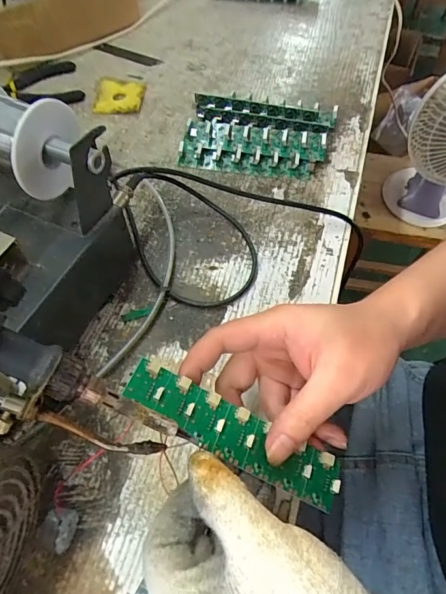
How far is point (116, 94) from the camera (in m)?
0.47
